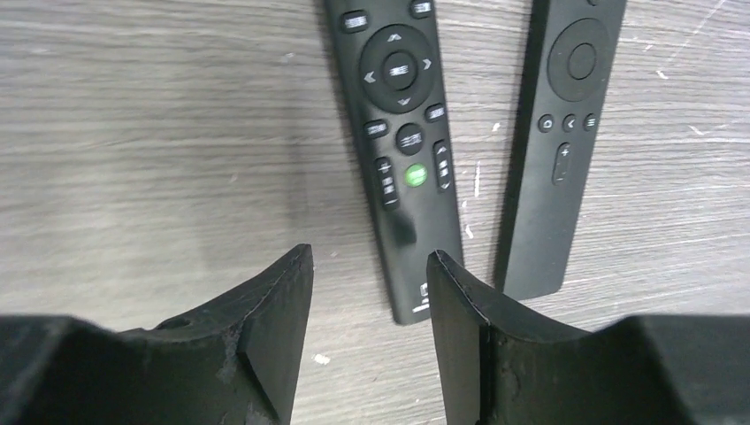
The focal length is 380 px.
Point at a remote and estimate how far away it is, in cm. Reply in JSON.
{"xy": [384, 31], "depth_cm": 13.0}
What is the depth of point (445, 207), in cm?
16.5
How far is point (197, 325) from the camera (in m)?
0.07
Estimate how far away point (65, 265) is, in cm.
13.7
